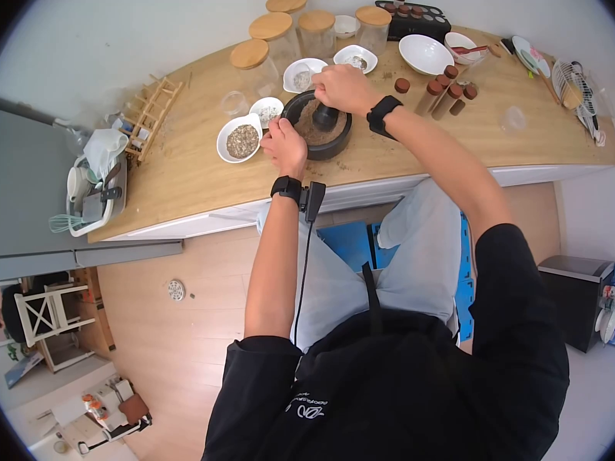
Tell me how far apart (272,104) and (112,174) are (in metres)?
0.48

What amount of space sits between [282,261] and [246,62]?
39.0 centimetres

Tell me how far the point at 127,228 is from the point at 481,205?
0.86 m

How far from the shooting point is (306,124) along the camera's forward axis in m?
0.46

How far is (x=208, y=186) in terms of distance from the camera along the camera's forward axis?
21.40 inches

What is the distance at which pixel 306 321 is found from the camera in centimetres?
50.8

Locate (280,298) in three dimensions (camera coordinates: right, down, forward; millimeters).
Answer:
(-37, 91, 308)

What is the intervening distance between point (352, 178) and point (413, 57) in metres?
0.39

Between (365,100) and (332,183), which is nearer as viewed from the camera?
(365,100)

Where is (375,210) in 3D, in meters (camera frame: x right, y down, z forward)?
(0.365, -0.106, 1.230)

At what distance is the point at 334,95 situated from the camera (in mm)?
337

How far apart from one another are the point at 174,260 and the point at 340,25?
1.57 metres

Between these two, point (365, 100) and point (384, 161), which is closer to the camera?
point (365, 100)

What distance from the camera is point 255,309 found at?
0.968 ft

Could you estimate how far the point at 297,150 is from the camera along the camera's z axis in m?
0.39

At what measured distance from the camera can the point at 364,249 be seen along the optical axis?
1.10m

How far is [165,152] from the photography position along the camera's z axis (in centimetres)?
57.4

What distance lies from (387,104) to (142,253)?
5.812 feet

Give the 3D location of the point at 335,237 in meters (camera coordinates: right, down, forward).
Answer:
(0.143, 0.039, 1.226)

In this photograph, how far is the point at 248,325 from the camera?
0.29 m
